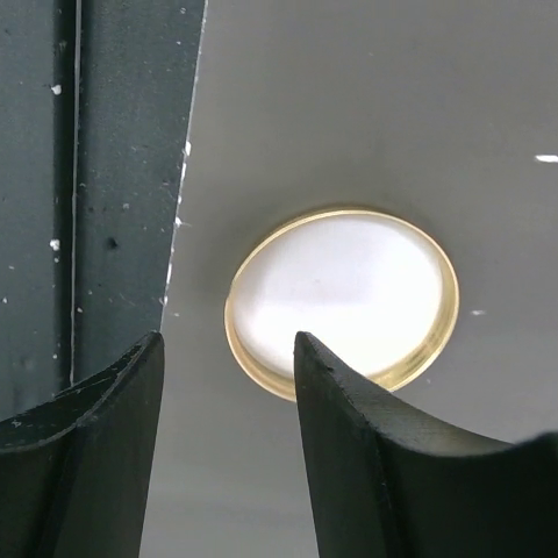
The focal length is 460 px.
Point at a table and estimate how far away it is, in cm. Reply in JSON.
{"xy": [333, 93], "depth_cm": 13.9}
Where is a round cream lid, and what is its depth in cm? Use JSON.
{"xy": [342, 300], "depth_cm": 17.3}
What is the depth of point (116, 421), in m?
0.090
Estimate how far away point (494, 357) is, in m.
0.190
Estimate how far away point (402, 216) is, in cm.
15.9
